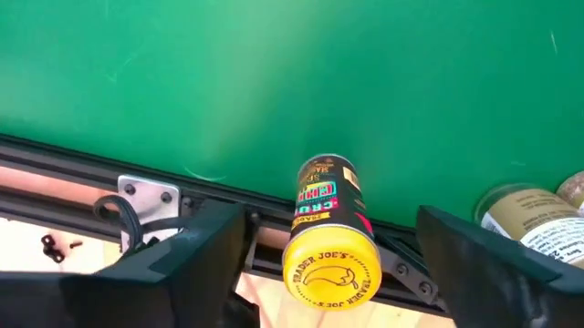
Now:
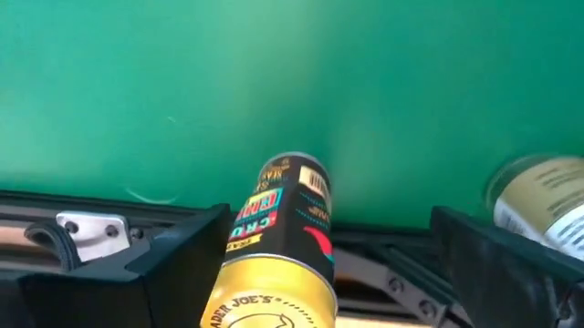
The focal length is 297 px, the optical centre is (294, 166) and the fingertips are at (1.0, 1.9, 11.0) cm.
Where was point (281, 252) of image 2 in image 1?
[348, 225]
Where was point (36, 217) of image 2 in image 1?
[96, 176]
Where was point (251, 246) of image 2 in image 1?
[322, 220]
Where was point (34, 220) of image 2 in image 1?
[94, 178]
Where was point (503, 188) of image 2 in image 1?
[490, 205]
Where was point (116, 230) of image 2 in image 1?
[170, 197]
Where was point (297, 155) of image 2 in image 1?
[336, 156]
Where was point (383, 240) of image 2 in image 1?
[390, 233]
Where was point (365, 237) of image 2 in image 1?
[379, 230]
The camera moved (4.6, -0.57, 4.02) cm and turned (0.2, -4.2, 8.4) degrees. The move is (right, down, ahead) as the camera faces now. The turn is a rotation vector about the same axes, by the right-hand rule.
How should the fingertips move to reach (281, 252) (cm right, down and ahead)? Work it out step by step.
Same point in image 1: (348, 225)
Lens distortion: small
Corrected for the turn = (348, 225) rotated by (-0.2, 4.2, -8.4) degrees = (379, 217)
Disparity in x = 379 - 281 = 98 px
Pixels from centre = 379 - 294 = 85 px
Depth = (focal length * move right - pixels from centre * move ahead) / disparity = (297 * 4.6 - 85 * 4.02) / 98 = (1366.2 - 341.7) / 98 = 1024.5 / 98 = 10.5 cm
Right of the camera = (x - centre x) * depth / focal length = (281 - 294) * 10.5 / 297 = -0.5 cm
Down from the camera = (y - centre y) * depth / focal length = (252 - 166) * 10.5 / 297 = 3.0 cm
Offset = (right, down, depth) - fingertips = (-0.5, 3.0, 10.5) - (1.0, 1.9, 11.0) = (-1.5, 1.1, -0.5) cm
Would closing now pinch that exact spot? yes
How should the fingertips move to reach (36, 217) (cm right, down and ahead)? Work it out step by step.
Same point in image 1: (96, 176)
Lens distortion: small
Corrected for the turn = (96, 176) rotated by (-0.2, 4.2, -8.4) degrees = (129, 203)
Disparity in x = 129 - 36 = 93 px
Pixels from centre = 129 - 294 = -165 px
Depth = (focal length * move right - pixels from centre * move ahead) / disparity = (297 * 4.6 - (-165) * 4.02) / 93 = (1366.2 - (-663.3)) / 93 = 2029.5 / 93 = 21.8 cm
Right of the camera: about -19.3 cm
Down from the camera: about 3.8 cm
Offset = (right, down, depth) - fingertips = (-19.3, 3.8, 21.8) - (1.0, 1.9, 11.0) = (-20.3, 1.9, 10.8) cm
Would closing now pinch that exact spot? no
